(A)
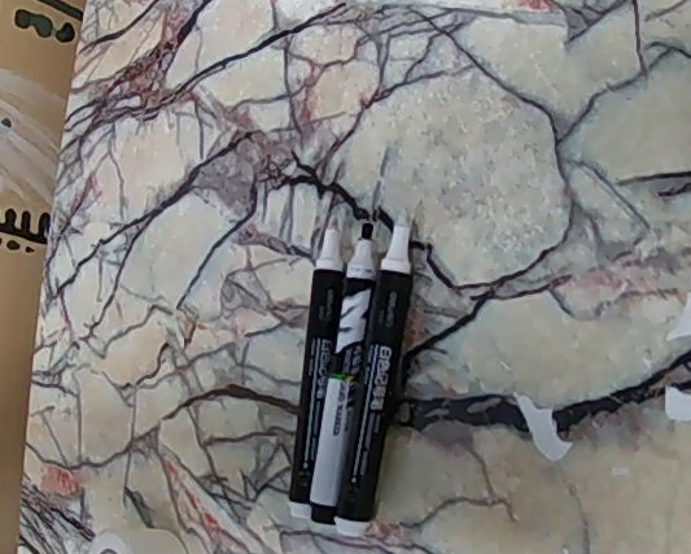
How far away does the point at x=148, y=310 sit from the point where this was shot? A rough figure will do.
537 mm.
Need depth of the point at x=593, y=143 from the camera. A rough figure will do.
310 mm.
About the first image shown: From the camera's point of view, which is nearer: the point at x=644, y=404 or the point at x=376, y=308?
The point at x=644, y=404.
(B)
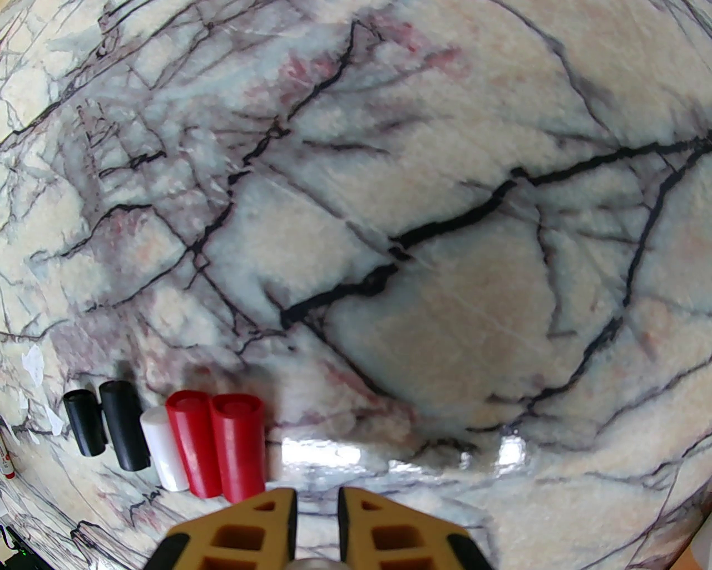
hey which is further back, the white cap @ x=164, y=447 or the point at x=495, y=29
The white cap @ x=164, y=447.
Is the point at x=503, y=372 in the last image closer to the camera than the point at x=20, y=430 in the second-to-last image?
Yes.
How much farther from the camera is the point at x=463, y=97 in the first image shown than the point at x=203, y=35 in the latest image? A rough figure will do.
259 mm.
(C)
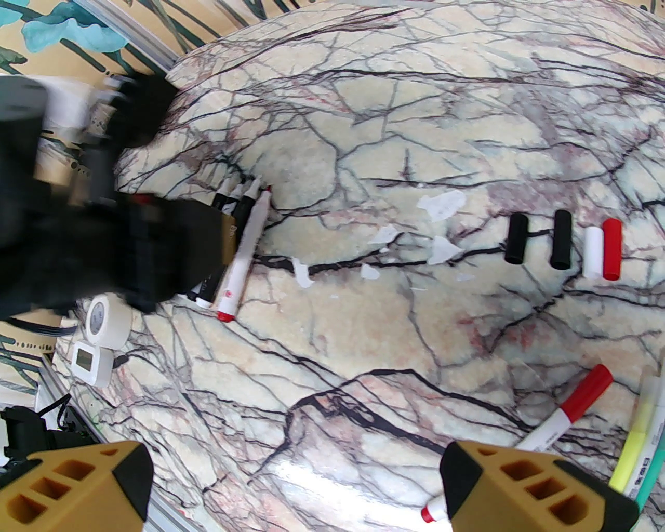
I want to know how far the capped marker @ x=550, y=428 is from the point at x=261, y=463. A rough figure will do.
211 mm.
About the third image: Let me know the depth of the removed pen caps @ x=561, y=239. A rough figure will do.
172 mm.
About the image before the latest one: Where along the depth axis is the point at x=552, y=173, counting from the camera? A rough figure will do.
80 mm.
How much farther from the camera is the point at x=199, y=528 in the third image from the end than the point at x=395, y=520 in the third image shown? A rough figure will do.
280 mm.
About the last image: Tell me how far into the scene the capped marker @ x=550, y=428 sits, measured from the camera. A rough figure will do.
140 mm.
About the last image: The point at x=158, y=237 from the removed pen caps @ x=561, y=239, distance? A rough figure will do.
242 mm.
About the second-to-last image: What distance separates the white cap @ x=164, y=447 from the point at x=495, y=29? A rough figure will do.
173 mm.
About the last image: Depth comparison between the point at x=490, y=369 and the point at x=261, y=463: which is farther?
The point at x=261, y=463.
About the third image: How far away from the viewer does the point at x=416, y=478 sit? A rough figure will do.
184 mm.
